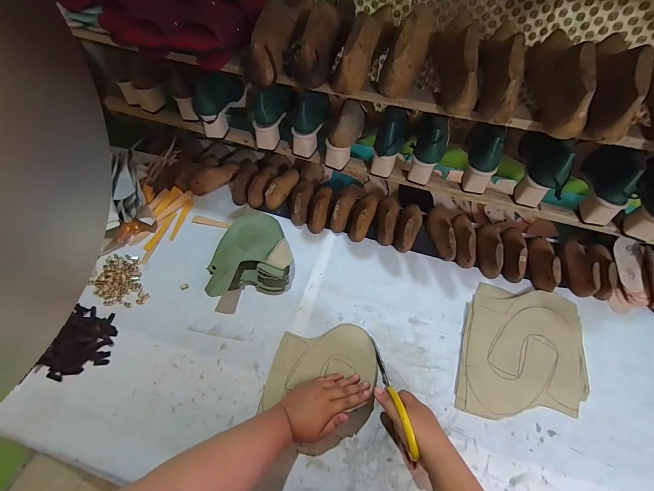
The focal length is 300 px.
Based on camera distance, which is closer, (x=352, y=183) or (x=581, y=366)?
(x=581, y=366)

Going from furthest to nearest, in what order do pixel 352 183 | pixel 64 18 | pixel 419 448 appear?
pixel 352 183
pixel 64 18
pixel 419 448

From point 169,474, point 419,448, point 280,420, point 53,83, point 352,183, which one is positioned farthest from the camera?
point 352,183

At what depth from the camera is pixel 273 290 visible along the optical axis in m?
0.66

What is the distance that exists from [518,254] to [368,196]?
358 millimetres

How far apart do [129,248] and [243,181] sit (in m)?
0.32

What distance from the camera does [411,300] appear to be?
64.9cm

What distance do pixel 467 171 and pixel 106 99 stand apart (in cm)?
95.4

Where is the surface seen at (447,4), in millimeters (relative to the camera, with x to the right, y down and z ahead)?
(267, -534, 672)

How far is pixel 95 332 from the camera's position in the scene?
24.97 inches

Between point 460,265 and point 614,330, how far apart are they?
310mm

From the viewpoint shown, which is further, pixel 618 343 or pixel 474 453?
pixel 618 343

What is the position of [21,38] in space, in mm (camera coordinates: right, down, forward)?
(-544, -368, 539)

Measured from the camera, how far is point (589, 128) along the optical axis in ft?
1.48

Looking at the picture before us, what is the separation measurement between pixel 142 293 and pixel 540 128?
0.83m

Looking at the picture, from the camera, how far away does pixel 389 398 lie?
1.563ft

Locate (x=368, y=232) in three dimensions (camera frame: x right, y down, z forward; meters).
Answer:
(0.102, -0.033, 0.746)

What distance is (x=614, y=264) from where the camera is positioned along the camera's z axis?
636mm

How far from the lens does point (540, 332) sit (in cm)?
59.7

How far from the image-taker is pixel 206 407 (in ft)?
1.85

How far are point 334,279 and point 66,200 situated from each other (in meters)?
0.79

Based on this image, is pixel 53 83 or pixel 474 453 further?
pixel 53 83

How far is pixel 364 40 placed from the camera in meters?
0.51
